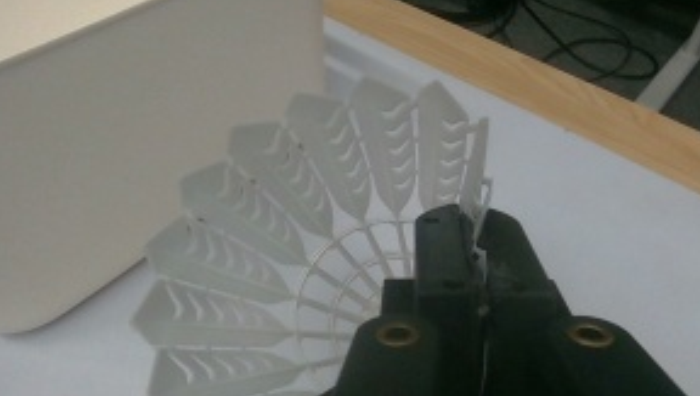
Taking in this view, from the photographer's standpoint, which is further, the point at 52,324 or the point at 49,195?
the point at 52,324

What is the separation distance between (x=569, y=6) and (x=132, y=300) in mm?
1776

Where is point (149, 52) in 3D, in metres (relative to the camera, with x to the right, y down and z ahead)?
(-0.084, -0.062, 0.238)

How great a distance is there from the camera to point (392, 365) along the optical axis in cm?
6.6

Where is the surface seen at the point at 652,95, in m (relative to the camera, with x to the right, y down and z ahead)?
(0.814, -0.277, 1.350)

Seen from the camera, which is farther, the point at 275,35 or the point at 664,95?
the point at 664,95

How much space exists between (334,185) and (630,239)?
0.23 metres

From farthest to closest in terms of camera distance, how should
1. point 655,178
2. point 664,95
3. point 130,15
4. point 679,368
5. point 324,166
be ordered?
point 664,95 → point 655,178 → point 679,368 → point 130,15 → point 324,166

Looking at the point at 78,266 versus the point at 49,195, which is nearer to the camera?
the point at 49,195

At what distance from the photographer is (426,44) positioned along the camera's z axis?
499 millimetres

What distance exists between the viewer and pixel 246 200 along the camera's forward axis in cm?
17.1

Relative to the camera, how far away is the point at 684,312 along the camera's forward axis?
0.28 meters

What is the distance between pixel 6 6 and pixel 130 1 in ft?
0.26

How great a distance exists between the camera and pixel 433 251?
0.09m

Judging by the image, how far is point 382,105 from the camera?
167mm

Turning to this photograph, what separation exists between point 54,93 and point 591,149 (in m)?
0.33

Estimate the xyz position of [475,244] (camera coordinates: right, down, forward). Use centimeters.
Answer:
(2.5, 0.9, 10.3)

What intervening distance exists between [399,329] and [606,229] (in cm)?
29.8

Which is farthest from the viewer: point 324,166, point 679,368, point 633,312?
point 633,312

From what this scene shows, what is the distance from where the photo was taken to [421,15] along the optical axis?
533 mm

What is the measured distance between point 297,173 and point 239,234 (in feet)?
0.09

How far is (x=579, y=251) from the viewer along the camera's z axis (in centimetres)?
31.5

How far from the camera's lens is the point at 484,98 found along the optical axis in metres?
0.41
